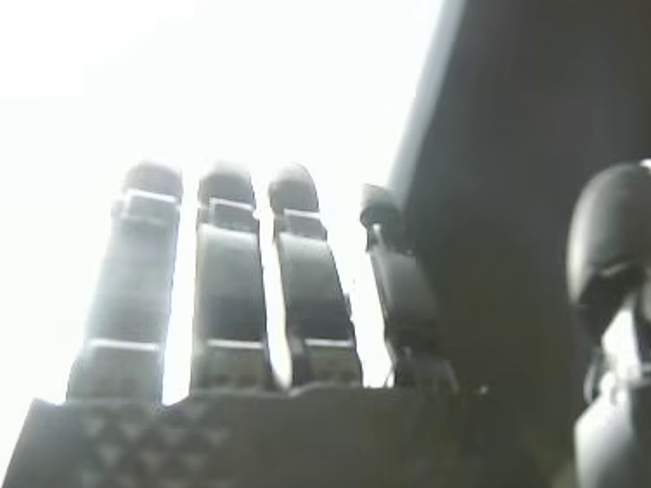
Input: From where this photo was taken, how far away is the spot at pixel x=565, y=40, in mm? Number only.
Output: 676
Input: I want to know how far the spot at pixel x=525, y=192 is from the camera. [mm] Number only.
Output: 739
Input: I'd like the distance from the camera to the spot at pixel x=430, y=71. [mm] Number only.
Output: 686
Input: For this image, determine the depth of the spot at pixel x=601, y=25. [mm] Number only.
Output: 659
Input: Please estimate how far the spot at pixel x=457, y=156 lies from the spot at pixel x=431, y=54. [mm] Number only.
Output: 139
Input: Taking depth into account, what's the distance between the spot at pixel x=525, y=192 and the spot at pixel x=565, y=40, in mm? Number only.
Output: 194
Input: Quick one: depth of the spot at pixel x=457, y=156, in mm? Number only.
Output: 752
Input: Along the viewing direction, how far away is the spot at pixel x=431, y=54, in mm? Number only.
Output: 679
